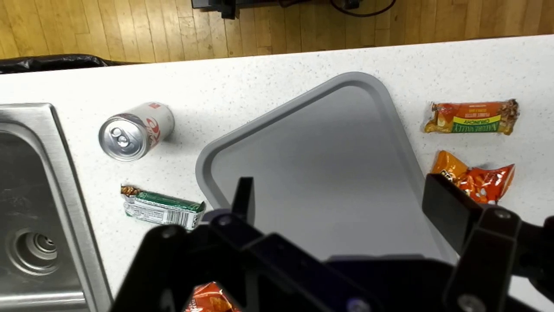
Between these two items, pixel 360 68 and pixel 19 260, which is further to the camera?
pixel 19 260

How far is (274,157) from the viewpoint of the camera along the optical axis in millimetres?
478

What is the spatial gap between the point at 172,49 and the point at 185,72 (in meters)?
0.944

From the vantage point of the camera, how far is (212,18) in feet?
4.085

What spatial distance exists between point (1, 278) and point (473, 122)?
0.815 metres

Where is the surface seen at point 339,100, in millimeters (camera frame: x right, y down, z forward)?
(85, -75, 453)

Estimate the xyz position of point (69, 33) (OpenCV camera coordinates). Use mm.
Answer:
(-836, -473, 1253)

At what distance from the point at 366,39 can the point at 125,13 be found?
95.4cm

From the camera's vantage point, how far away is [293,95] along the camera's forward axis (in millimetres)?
453

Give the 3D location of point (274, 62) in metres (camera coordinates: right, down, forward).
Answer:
(-0.007, -0.125, 0.439)

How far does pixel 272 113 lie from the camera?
1.449 feet

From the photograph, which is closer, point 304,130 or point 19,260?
point 304,130

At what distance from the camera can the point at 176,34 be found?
1262 mm

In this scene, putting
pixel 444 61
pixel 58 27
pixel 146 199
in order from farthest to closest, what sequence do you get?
pixel 58 27, pixel 146 199, pixel 444 61

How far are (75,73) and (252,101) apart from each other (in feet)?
0.817

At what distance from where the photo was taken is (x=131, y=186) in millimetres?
492

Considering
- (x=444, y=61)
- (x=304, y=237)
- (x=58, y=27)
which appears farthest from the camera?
(x=58, y=27)

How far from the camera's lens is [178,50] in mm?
1284

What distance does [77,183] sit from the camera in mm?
490

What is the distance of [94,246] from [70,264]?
0.073 metres

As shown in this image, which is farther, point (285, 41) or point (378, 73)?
point (285, 41)

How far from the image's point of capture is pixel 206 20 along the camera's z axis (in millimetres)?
1246

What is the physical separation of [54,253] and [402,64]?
2.092 ft
